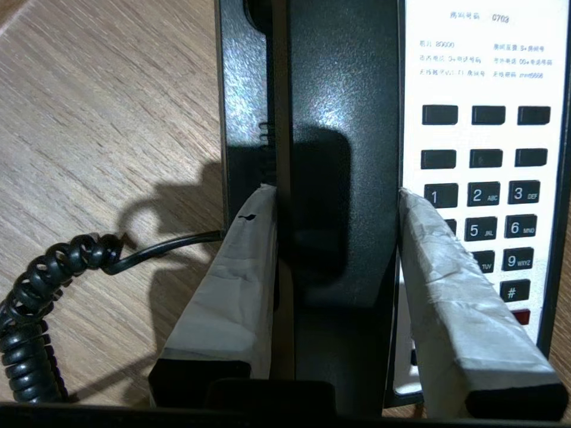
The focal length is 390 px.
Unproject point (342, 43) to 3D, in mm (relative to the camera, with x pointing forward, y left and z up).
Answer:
(90, -13, 40)

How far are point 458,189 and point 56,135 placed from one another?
17.5cm

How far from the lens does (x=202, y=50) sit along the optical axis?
0.597ft

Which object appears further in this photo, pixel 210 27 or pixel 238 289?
pixel 210 27

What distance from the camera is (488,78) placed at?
0.479 feet

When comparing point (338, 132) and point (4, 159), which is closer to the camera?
point (338, 132)

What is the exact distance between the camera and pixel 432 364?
66 millimetres

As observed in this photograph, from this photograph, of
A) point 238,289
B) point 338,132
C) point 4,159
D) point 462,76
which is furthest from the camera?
point 4,159

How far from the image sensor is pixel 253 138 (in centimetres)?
16.9

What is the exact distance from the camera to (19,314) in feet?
0.530

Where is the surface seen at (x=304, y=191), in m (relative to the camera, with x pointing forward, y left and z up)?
(0.091, -0.005, 0.005)

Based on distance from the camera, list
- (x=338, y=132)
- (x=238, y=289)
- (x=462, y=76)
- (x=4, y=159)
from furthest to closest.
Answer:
(x=4, y=159) > (x=462, y=76) > (x=338, y=132) > (x=238, y=289)

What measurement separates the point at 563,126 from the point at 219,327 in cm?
16.5

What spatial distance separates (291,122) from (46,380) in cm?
16.1

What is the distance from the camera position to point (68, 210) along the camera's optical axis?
0.178m

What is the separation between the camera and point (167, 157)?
18.5cm

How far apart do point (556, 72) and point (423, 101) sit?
0.192ft

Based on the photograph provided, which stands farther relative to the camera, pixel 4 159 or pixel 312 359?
pixel 4 159

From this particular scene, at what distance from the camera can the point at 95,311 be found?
0.181 metres

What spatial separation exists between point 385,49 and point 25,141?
16.0 centimetres

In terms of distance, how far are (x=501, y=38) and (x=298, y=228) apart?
118 millimetres

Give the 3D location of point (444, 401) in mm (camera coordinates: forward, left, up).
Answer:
(59, -25, -29)

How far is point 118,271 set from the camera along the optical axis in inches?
6.90
